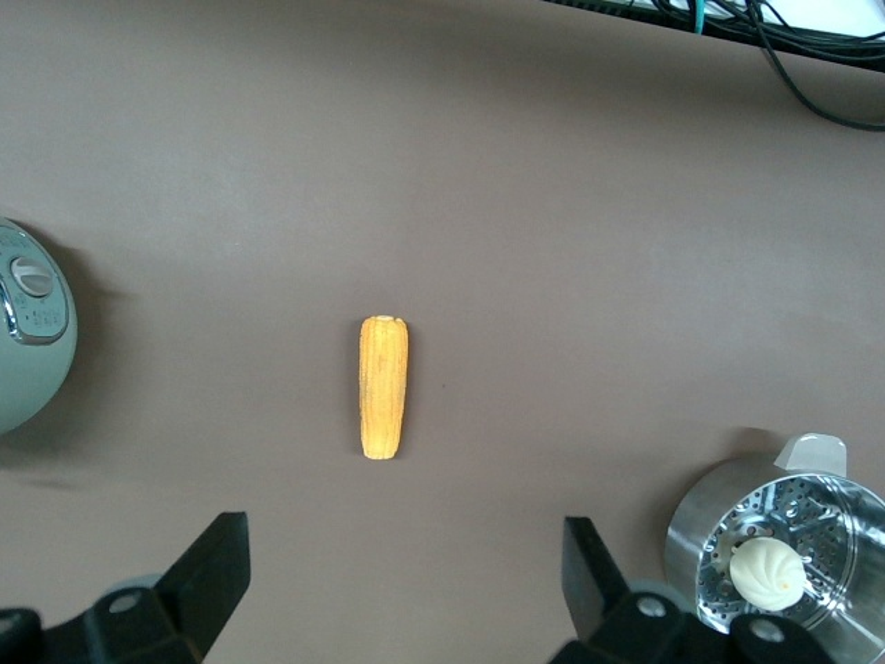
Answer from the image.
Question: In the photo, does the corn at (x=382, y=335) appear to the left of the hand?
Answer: Yes

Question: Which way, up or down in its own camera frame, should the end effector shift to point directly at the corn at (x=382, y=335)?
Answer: Up

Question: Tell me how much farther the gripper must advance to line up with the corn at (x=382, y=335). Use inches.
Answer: 15.8 inches

